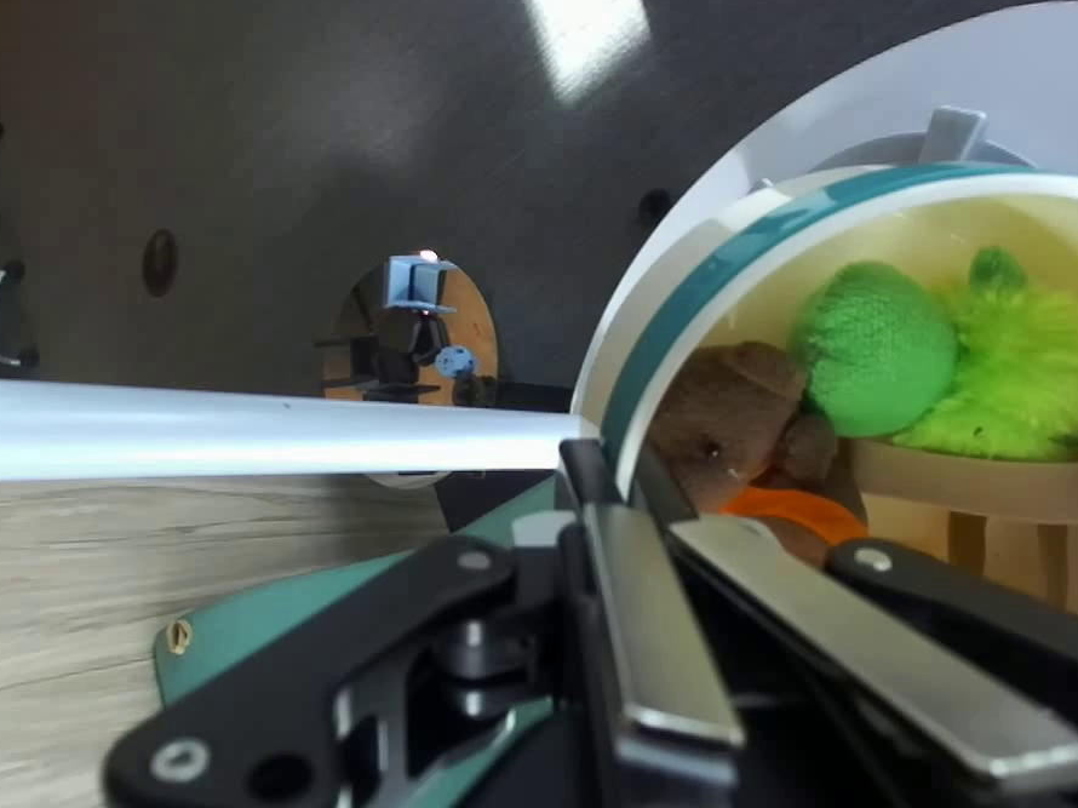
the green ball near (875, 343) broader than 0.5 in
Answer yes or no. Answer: Yes.
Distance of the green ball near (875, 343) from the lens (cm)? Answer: 17.2 cm.
